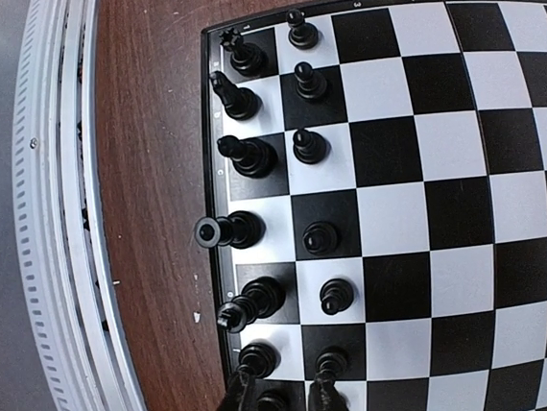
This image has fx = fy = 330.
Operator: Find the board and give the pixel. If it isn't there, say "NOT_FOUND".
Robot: <463, 225>
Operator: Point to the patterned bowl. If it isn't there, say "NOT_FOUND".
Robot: NOT_FOUND
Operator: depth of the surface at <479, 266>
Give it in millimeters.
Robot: Approximately 127 millimeters
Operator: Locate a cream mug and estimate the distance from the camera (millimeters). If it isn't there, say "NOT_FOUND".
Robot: NOT_FOUND
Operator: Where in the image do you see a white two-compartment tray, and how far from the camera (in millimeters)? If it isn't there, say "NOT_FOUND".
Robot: NOT_FOUND
